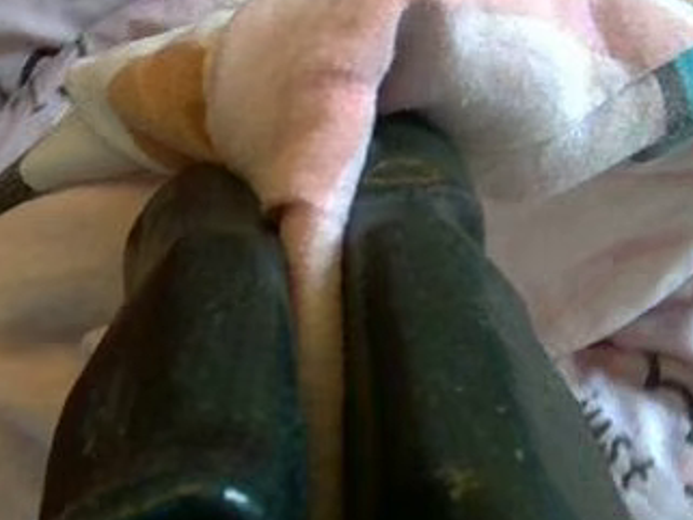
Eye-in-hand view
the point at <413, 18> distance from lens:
8cm
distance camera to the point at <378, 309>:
6cm
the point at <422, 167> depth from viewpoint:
8cm
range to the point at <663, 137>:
11cm
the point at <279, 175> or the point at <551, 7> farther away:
the point at <551, 7>
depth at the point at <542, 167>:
10cm
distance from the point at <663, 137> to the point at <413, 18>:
4cm
